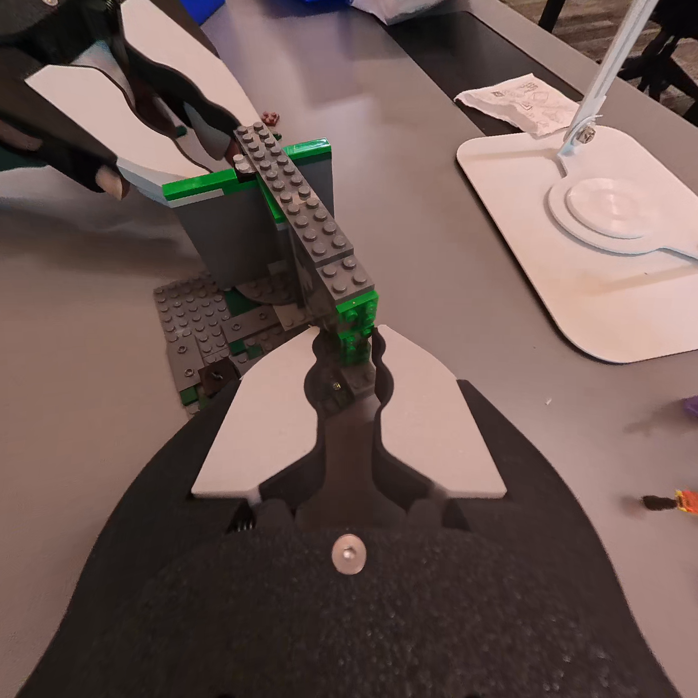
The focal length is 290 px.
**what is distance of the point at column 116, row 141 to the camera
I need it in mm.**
Close to 133 mm.

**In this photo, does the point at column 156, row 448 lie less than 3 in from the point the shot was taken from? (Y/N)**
N

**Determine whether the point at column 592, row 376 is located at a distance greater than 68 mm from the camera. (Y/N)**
Y

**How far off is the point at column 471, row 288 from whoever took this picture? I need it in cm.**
I'd estimate 19.6 cm.

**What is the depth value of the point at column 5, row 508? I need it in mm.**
Approximately 137 mm.

